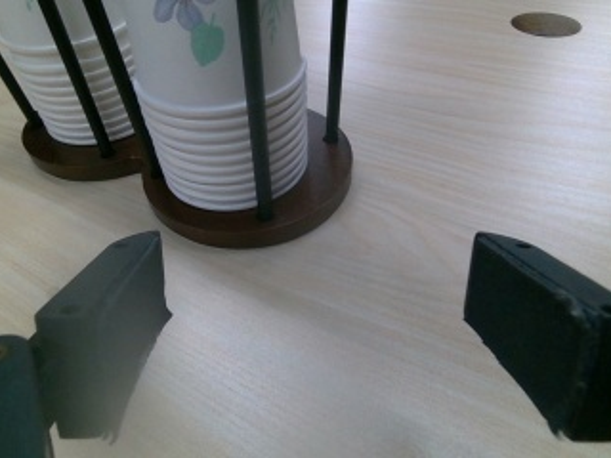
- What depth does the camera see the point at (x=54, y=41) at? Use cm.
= 17.0
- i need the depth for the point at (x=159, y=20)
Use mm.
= 131
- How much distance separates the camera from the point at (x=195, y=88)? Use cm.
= 14.3
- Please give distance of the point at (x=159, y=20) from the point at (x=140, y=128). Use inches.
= 2.4
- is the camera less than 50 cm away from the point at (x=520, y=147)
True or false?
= True
